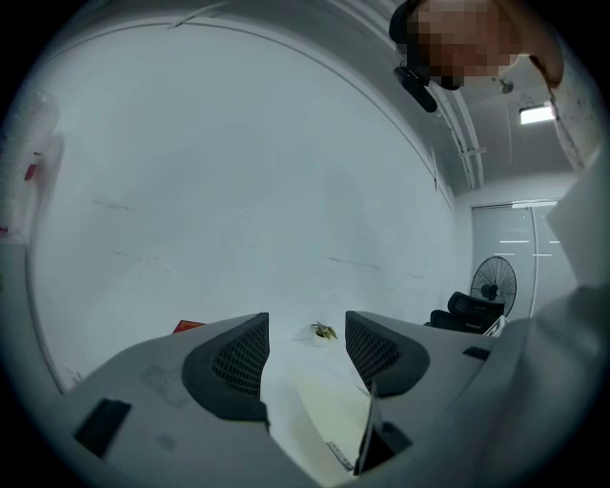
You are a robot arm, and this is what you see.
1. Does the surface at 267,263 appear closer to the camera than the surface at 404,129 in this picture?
Yes.
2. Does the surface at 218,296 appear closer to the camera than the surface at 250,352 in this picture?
No.
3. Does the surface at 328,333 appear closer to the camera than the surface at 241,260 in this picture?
No.
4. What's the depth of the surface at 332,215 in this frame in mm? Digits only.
510
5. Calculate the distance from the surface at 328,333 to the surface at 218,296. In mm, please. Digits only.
354
